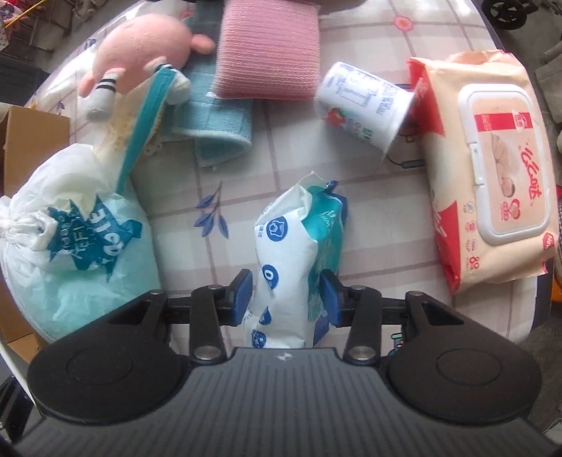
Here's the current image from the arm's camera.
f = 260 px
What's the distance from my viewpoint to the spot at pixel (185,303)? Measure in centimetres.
The camera is separated from the spot at pixel (185,303) by 9.3 centimetres.
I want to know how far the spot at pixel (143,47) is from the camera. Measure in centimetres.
Looking through the camera, the spot at pixel (143,47) is about 15.8 centimetres away.
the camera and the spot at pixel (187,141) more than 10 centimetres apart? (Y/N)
Y.
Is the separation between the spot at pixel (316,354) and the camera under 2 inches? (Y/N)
N.
